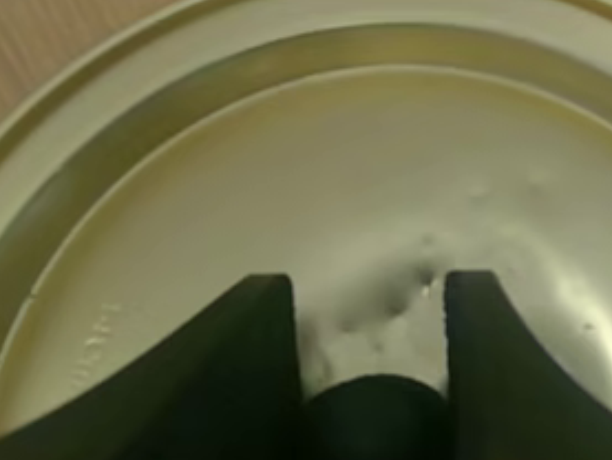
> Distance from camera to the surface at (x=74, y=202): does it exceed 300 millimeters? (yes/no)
No
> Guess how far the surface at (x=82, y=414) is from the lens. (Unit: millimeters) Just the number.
84
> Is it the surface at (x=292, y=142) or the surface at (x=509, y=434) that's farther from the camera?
surface at (x=292, y=142)
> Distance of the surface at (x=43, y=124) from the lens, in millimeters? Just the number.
160
